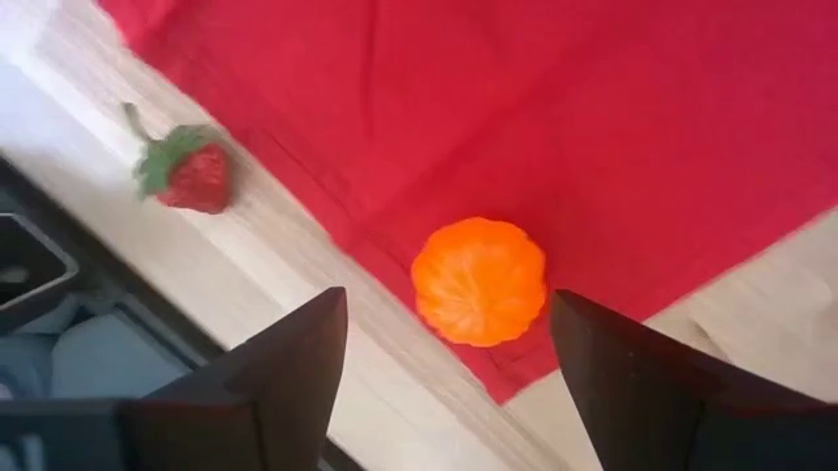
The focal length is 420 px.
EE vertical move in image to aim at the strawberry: up
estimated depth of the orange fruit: 154 mm
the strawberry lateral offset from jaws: left 106 mm
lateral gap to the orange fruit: right 11 mm
